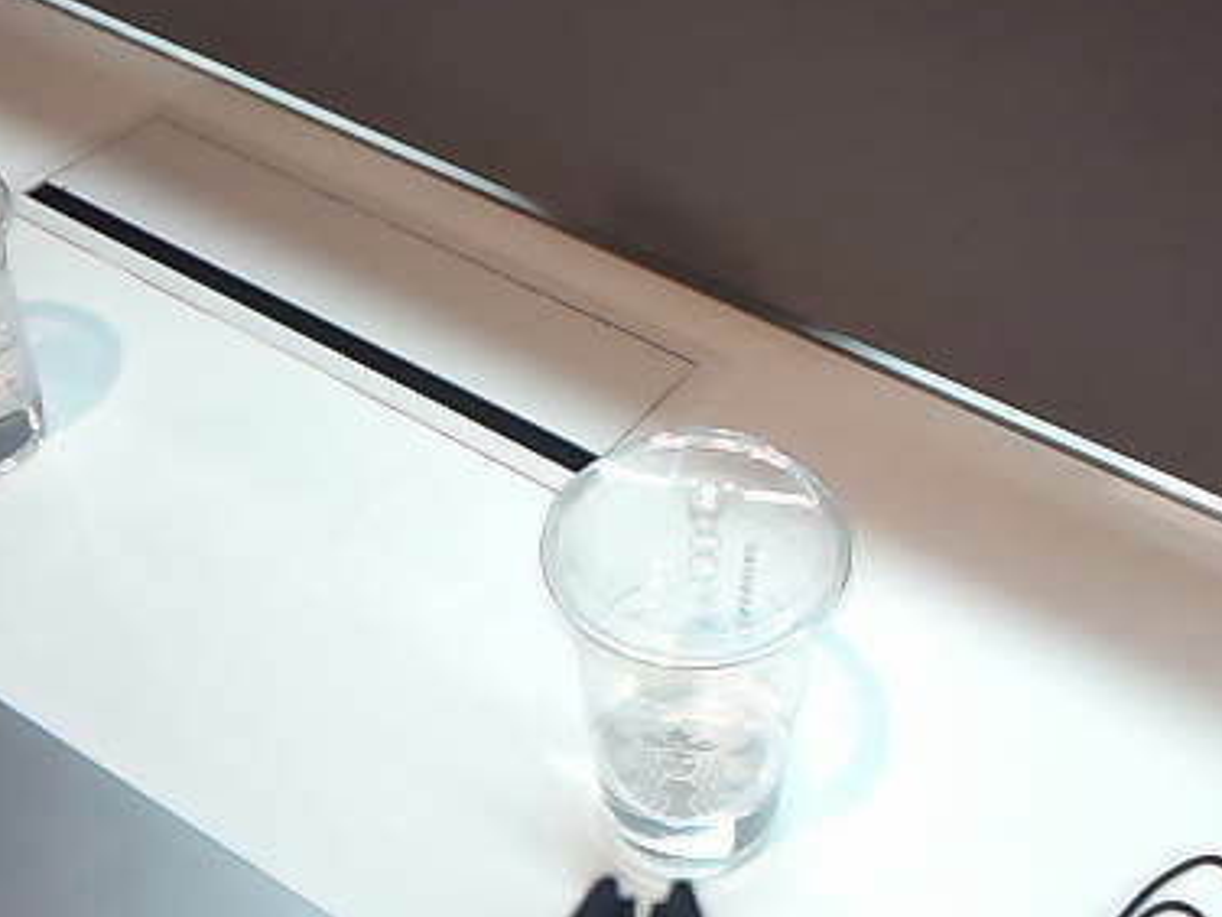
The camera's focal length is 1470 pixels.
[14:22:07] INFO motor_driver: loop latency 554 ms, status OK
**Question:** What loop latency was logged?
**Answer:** The logged loop latency was 554 ms.

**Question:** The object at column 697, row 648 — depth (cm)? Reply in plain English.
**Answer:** The z-distance from the camera to the object at column 697, row 648 is 42.8 centimetres.

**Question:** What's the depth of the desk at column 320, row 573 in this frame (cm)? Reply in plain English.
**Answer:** The photo places the desk at column 320, row 573 at a depth of 62.6 centimetres.

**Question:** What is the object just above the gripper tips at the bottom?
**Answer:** It is a clear, see-through cup.

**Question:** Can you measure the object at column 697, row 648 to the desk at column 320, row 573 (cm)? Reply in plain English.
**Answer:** distance from the object at column 697, row 648 to the desk at column 320, row 573 is roughly 26.2 centimetres

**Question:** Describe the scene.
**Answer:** A pale tabletop runs diagonally across the view, with a transparent cup near the gripper tips and part of another clear container at the left edge. A thin-lined panel with a long black strip is set into the surface, and a dark cable-like loop shows at the lower right. Beyond the table's edge is a plain dark brownish area.

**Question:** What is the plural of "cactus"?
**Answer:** Cacti or cactuses

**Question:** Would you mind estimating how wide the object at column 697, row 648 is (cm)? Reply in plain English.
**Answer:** Edge to edge, the object at column 697, row 648 spans 7.9 centimetres.

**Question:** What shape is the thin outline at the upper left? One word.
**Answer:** Rectangle

